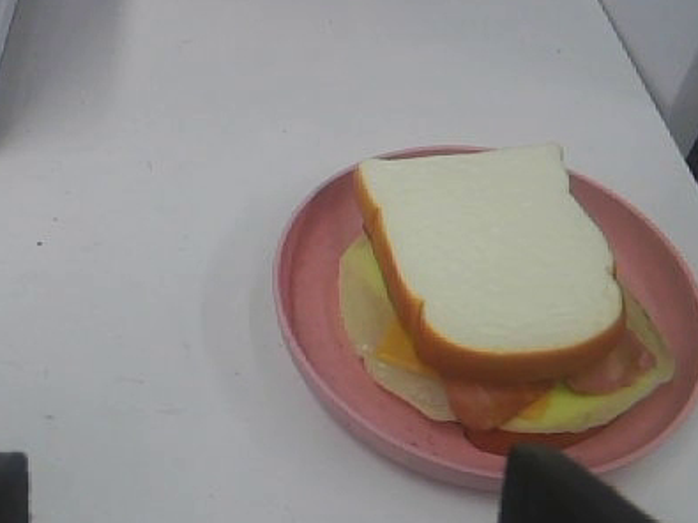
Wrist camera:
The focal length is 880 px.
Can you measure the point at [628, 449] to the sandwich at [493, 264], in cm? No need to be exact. 10 cm.
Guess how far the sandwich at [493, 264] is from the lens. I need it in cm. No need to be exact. 42 cm.
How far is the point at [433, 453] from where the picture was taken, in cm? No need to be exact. 40 cm.
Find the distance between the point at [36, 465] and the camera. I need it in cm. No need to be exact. 38 cm.
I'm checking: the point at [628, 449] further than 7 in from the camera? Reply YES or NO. YES.
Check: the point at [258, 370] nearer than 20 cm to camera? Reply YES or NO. NO.
